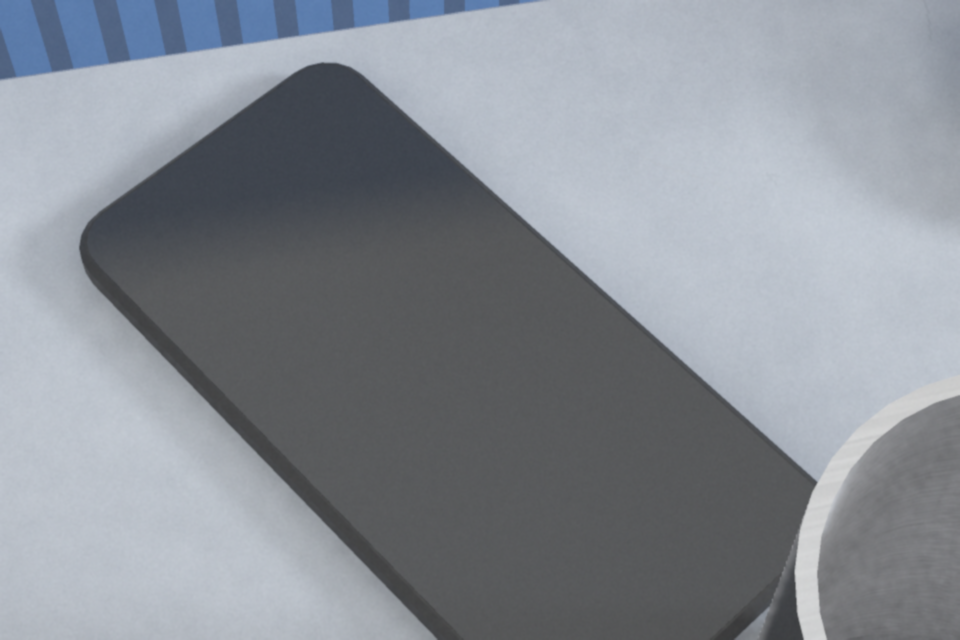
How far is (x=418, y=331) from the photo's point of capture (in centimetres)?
39.6

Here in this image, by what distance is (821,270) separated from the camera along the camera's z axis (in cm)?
41.4

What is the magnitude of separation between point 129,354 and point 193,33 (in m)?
0.507

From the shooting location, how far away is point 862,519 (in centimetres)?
31.0

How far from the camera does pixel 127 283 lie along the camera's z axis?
15.80 inches

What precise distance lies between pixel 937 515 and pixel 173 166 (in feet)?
0.599

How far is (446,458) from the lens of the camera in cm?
38.2

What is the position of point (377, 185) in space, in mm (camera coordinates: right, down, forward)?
(-22, -29, 414)

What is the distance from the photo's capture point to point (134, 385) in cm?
39.9

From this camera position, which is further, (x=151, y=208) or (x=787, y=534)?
(x=151, y=208)

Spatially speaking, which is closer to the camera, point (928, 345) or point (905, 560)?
point (905, 560)

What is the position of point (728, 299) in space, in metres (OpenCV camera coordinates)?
(0.053, -0.004, 0.410)

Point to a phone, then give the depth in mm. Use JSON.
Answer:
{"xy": [445, 379], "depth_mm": 391}

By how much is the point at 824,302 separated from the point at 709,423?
44mm

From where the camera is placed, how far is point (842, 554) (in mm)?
321

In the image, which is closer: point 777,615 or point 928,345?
point 777,615

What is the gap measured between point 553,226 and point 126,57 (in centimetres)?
51.6

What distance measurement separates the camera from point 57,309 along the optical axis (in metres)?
0.408
